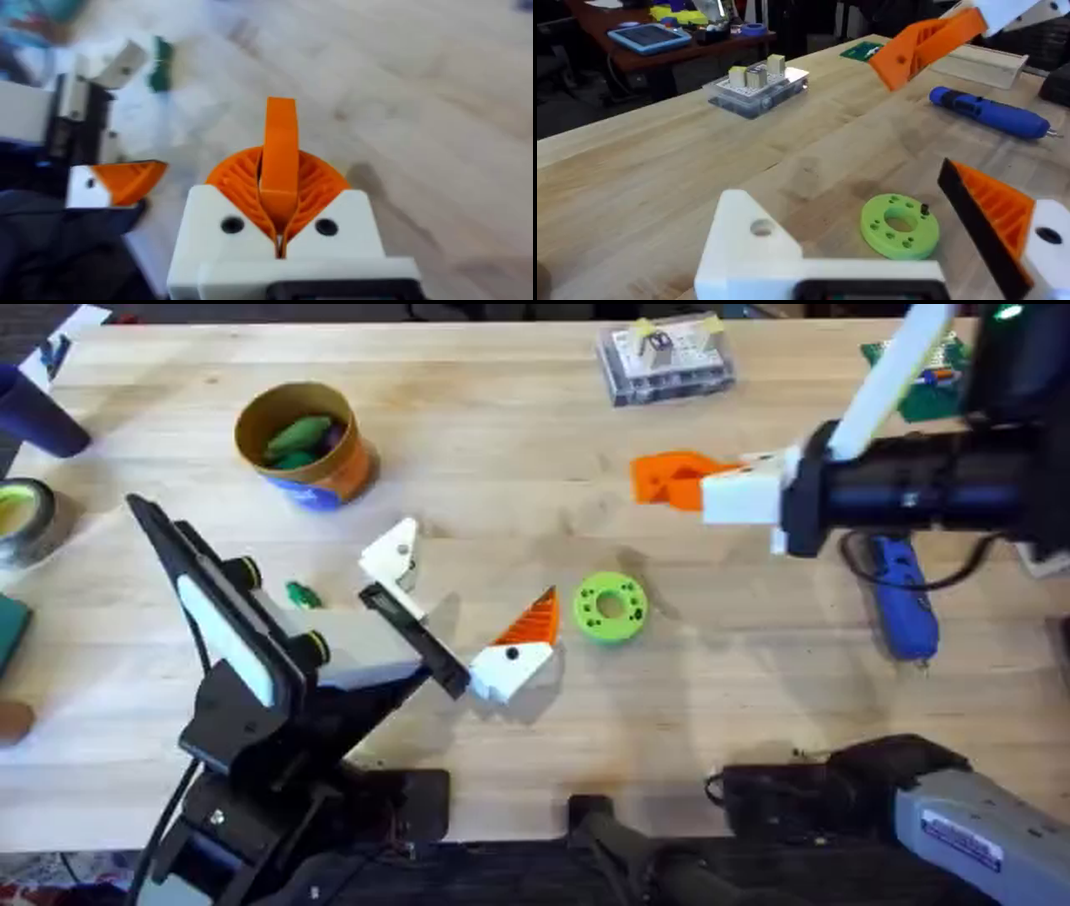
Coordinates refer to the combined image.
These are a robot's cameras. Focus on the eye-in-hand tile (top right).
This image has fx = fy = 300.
Question: Width of the blue screwdriver @ [990, 113] please.
A) 9.4 centimeters B) 19.5 centimeters C) 4.6 centimeters
Answer: C

